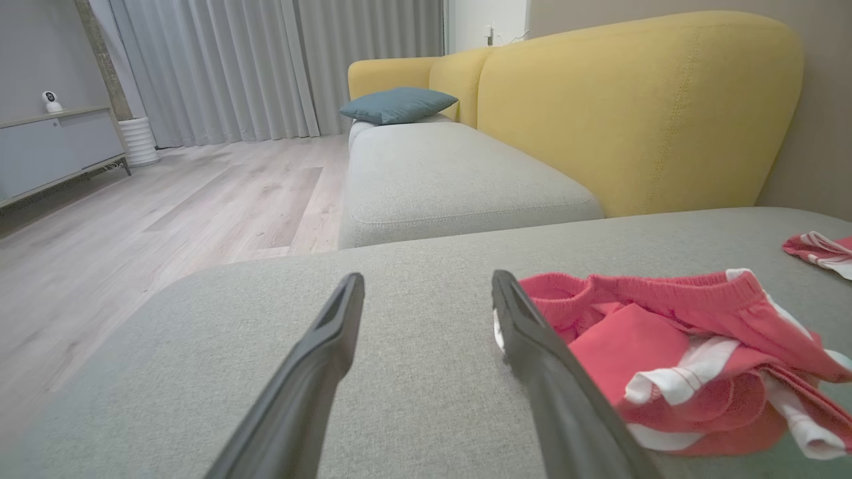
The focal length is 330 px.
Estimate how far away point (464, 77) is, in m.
1.655
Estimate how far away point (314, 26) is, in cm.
303.7
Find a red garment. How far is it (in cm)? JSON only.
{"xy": [693, 351], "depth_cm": 18.2}
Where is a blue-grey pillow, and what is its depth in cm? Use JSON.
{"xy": [401, 105], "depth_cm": 159.4}
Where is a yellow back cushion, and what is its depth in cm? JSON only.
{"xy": [646, 104], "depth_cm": 59.9}
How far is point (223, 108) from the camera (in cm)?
321.0
